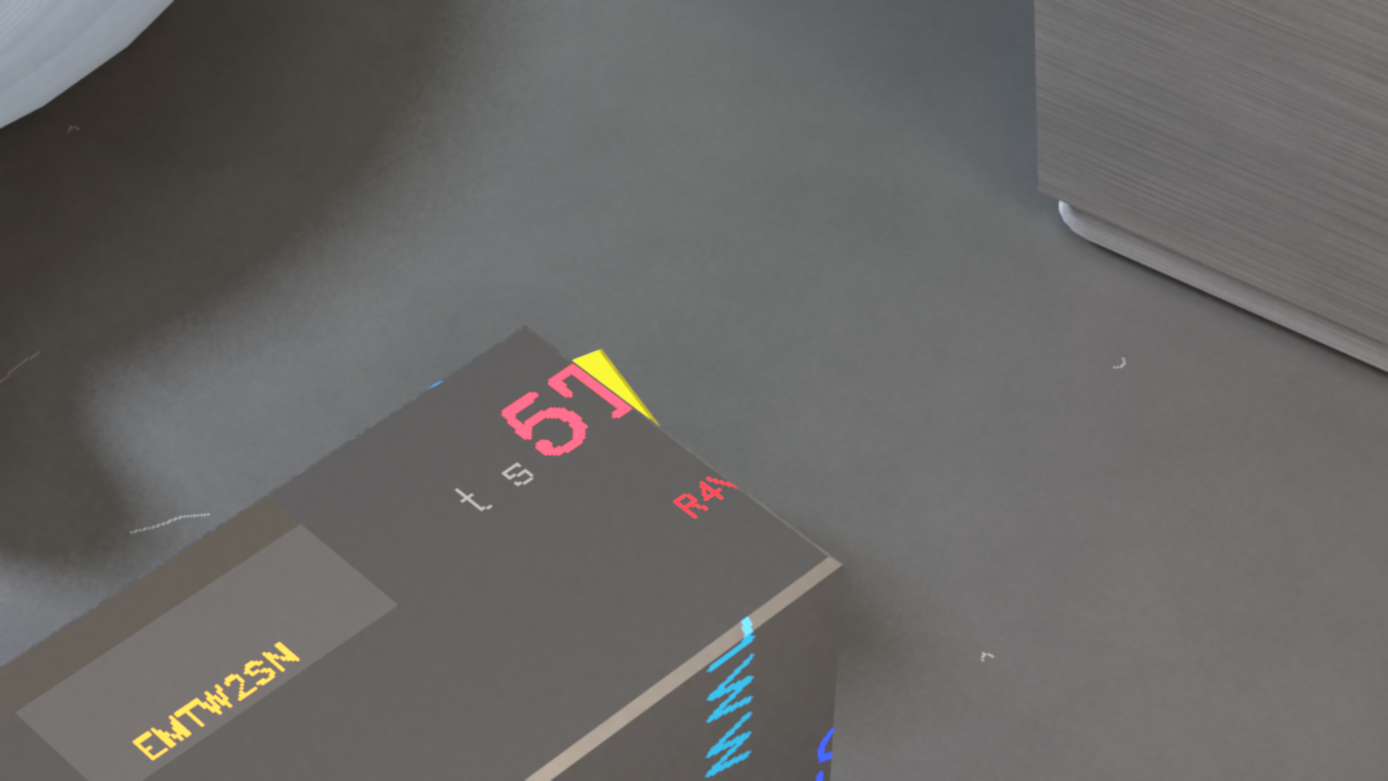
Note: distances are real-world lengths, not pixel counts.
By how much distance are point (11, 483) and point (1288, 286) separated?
0.626ft

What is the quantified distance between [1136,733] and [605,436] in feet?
0.74

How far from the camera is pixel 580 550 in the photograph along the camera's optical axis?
0.898ft

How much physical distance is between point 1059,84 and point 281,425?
0.13 meters

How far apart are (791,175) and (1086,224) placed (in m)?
0.05

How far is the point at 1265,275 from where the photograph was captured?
0.54 metres

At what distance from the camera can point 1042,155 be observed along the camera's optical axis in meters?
0.55

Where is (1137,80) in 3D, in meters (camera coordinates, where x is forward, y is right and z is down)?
(0.524, 0.064, -0.045)

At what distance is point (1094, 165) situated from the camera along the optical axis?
21.49 inches

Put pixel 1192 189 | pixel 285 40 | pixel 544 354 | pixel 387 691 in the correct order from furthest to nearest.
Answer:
pixel 285 40, pixel 1192 189, pixel 544 354, pixel 387 691

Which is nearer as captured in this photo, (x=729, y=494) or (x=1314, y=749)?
(x=729, y=494)

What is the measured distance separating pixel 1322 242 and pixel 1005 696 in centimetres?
8.5

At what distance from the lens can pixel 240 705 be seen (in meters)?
0.26

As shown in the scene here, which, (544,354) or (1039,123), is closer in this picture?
(544,354)

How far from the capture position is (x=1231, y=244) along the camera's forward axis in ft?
1.77

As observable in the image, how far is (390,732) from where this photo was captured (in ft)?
0.86

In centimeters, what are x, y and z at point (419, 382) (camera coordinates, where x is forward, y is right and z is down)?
(54.1, -4.1, -0.1)

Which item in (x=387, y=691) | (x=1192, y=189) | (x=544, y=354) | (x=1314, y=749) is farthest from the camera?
(x=1192, y=189)

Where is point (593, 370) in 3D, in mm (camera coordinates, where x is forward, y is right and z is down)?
(512, -14, -3)

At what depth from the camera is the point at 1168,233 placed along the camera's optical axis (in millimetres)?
548

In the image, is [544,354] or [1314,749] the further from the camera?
[1314,749]

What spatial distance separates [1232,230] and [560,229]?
104 millimetres

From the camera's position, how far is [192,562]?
0.894 ft
